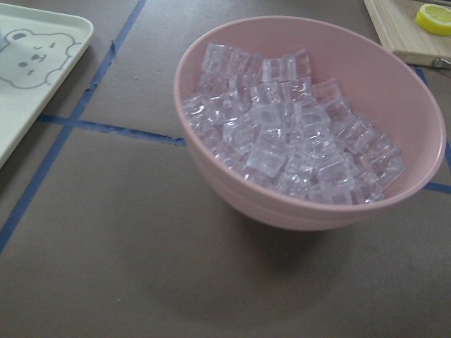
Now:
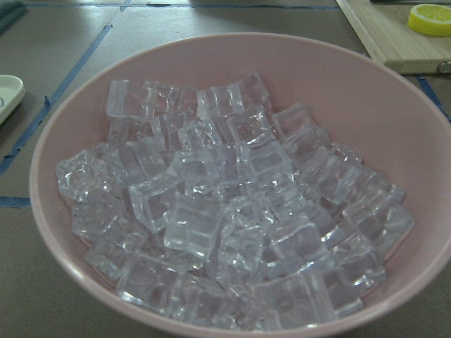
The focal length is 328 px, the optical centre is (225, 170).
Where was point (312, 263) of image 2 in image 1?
[341, 185]
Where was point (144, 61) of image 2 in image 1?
[229, 31]
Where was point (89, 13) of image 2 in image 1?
out of view
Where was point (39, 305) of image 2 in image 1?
[138, 200]
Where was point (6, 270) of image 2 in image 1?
[108, 175]
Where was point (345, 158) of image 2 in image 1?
[362, 123]
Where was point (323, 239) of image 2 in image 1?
[349, 171]
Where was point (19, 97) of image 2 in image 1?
[91, 39]
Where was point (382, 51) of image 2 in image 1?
[392, 41]
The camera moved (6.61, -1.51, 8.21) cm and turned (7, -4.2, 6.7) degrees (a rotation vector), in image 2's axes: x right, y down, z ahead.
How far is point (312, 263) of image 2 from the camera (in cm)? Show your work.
In image 1: (341, 185)
Lens distortion: small
Corrected for the turn = (341, 185) rotated by (-7, 4.2, -6.7) degrees = (374, 211)
Disparity in x = 374 − 312 = 62 px
Pixels from centre = 374 − 225 = 149 px
Depth = (focal length × move right − pixels from centre × move ahead) / disparity = (328 × 6.61 − 149 × 8.21) / 62 = (2168.08 − 1223.29) / 62 = 944.79 / 62 = 15.2 cm
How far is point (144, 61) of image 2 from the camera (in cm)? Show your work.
In image 1: (229, 31)
Lens distortion: small
Corrected for the turn = (229, 31) rotated by (-7, 4.2, -6.7) degrees = (239, 75)
Disparity in x = 239 − 144 = 95 px
Pixels from centre = 239 − 225 = 14 px
Depth = (focal length × move right − pixels from centre × move ahead) / disparity = (328 × 6.61 − 14 × 8.21) / 95 = (2168.08 − 114.94) / 95 = 2053.14 / 95 = 21.6 cm
